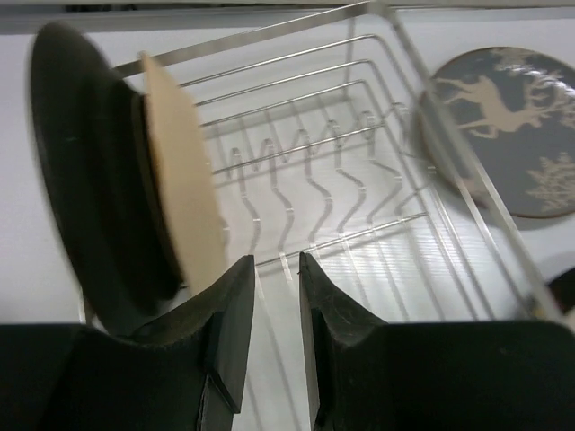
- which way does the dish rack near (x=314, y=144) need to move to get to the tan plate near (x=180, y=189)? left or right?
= left
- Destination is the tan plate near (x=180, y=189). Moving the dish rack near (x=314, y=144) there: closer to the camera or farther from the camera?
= closer
